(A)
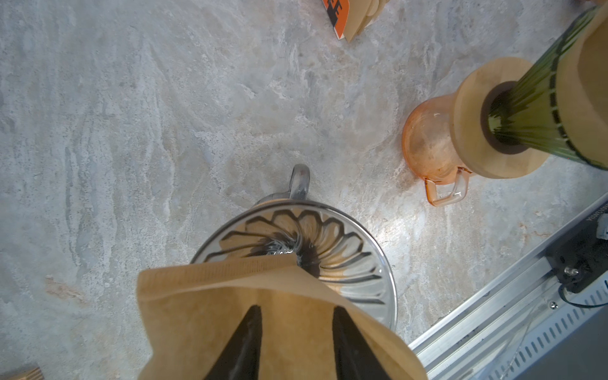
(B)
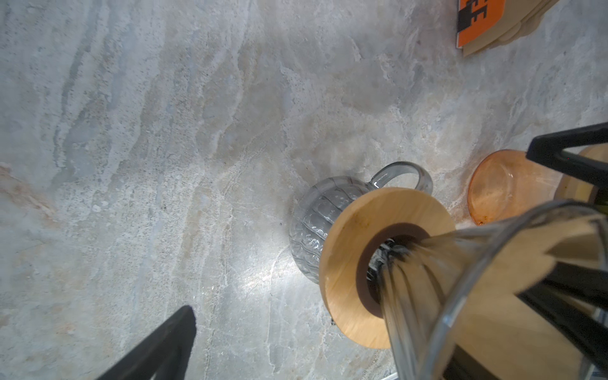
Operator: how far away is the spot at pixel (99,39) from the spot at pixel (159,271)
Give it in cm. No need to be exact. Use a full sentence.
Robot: Between the spot at pixel (159,271) and the spot at pixel (99,39), the distance is 19 cm.
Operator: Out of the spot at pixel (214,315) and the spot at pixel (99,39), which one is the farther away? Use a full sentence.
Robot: Comparing the spot at pixel (214,315) with the spot at pixel (99,39), the object at greater depth is the spot at pixel (214,315).
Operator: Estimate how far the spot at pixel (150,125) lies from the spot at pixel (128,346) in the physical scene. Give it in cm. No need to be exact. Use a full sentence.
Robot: The spot at pixel (150,125) lies at a distance from the spot at pixel (128,346) of about 20 cm.
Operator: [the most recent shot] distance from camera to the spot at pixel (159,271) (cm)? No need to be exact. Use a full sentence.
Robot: The spot at pixel (159,271) sits 20 cm from the camera.
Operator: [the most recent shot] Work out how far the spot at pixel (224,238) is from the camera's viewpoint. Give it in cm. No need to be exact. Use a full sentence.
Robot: The z-distance from the camera to the spot at pixel (224,238) is 21 cm.
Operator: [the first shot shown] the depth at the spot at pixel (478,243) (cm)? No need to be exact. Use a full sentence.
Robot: The distance from the camera to the spot at pixel (478,243) is 30 cm.
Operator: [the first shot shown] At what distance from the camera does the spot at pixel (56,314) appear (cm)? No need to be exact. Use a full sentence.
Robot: The z-distance from the camera to the spot at pixel (56,314) is 26 cm.
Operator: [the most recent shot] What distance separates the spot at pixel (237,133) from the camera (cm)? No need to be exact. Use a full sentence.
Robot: The z-distance from the camera to the spot at pixel (237,133) is 20 cm.
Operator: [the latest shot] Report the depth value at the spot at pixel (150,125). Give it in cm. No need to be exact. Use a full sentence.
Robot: The spot at pixel (150,125) appears at a camera distance of 19 cm.
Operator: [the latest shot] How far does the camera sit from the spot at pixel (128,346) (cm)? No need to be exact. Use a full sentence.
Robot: The spot at pixel (128,346) has a depth from the camera of 20 cm.
